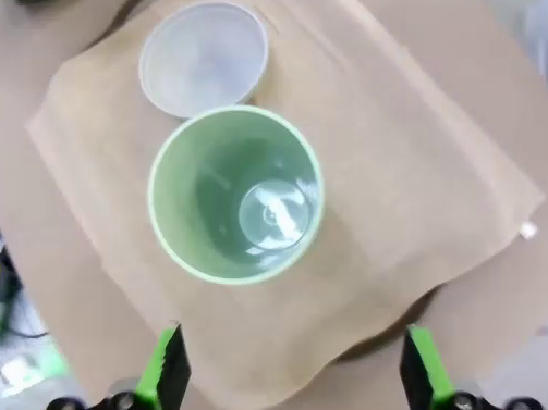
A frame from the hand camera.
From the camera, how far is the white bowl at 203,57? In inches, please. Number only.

13.3

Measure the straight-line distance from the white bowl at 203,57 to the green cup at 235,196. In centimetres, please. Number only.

13.2

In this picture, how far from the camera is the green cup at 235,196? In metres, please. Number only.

0.323

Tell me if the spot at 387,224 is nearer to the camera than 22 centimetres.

No.

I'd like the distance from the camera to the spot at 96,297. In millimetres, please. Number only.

366

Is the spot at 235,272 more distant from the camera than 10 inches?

No.

